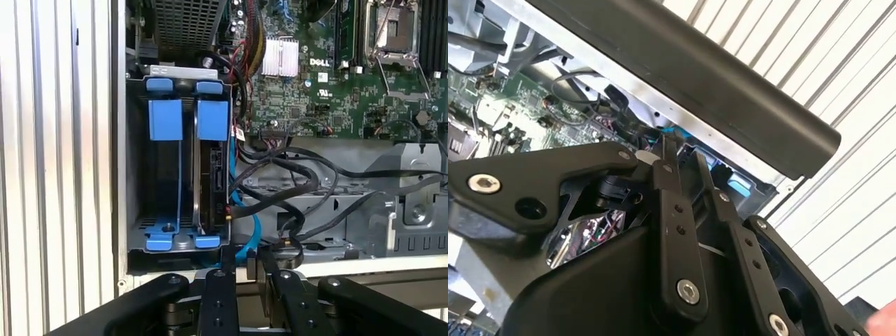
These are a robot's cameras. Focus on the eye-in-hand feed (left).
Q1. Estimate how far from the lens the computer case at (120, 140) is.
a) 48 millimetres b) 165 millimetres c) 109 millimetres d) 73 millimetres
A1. b

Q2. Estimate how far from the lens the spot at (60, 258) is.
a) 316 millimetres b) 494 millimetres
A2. a

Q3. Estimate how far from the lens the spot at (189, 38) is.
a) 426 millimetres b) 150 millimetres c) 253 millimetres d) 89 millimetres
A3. c

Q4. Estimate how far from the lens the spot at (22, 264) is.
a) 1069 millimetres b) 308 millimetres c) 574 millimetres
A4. b

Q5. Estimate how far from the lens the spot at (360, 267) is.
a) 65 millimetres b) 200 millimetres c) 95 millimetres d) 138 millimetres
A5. b

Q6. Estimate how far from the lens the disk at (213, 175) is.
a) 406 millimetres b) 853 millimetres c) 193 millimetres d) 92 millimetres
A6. c

